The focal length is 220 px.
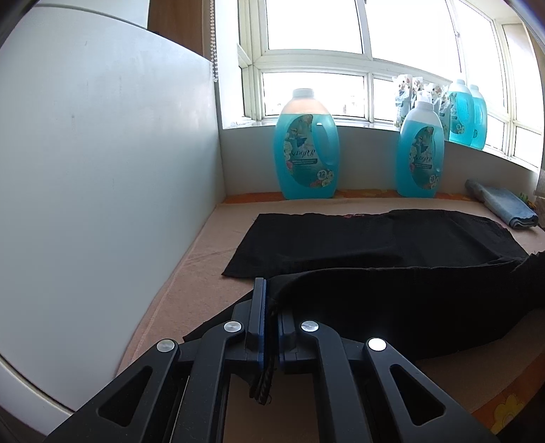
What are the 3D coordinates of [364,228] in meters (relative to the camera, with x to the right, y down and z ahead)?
(0.171, 0.012, 0.377)

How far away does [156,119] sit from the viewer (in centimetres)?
26.4

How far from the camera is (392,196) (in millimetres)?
553

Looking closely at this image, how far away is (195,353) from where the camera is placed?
6.6 cm

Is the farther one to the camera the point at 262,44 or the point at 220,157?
the point at 262,44

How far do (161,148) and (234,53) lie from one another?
628 millimetres

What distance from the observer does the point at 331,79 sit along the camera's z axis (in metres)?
1.102

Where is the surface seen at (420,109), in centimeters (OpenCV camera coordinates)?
(40.6, -31.2, 43.5)

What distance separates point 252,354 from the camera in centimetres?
6.7

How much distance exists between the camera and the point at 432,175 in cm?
49.3

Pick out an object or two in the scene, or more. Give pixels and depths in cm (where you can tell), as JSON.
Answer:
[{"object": "white panel", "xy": [98, 191], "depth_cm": 16.8}, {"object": "window sill", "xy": [493, 151]}]

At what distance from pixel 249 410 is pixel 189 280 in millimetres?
206

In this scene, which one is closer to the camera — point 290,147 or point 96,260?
point 96,260

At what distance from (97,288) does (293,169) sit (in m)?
0.471

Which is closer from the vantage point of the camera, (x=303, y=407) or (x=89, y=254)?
(x=303, y=407)

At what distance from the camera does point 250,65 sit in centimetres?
103.9

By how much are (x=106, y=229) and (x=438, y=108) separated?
1007mm

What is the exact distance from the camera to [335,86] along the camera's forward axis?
3.688 feet
